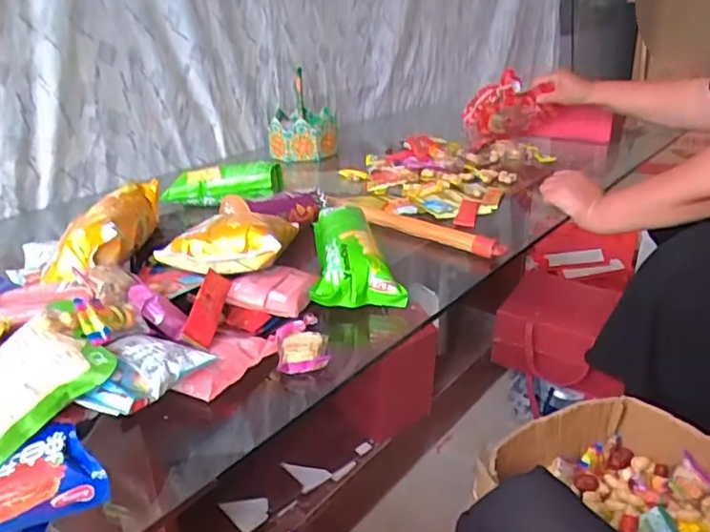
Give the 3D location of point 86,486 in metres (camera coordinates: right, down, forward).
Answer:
(-0.197, 0.162, 0.429)

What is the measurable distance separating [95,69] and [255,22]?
1.409ft

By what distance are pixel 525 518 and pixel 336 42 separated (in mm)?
1419

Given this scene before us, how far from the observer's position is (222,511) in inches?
34.18

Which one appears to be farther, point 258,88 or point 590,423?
point 258,88

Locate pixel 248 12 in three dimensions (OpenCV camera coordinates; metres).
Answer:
(-0.246, -0.586, 1.354)

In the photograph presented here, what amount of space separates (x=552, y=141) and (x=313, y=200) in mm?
703

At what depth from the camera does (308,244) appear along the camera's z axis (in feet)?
2.969

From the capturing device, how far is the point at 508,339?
3.606 ft

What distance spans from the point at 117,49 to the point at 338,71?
0.653 meters

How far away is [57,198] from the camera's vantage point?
1086 millimetres

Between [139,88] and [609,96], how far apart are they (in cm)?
92.3

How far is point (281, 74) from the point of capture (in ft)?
4.744

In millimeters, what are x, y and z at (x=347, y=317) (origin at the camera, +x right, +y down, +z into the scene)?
(-9, 63, 720)

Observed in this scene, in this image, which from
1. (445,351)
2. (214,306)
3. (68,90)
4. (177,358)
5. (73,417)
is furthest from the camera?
(445,351)

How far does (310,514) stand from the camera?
88.8 centimetres

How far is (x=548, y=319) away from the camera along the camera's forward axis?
1.065 meters

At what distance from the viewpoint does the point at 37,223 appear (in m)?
1.068

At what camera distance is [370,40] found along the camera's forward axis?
1.714 metres

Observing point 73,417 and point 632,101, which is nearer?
point 73,417

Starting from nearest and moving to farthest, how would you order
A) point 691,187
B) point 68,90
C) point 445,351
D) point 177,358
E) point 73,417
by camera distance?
point 73,417
point 177,358
point 691,187
point 68,90
point 445,351

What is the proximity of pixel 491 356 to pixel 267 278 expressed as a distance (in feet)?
1.913

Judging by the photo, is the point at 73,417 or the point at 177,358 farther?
the point at 177,358
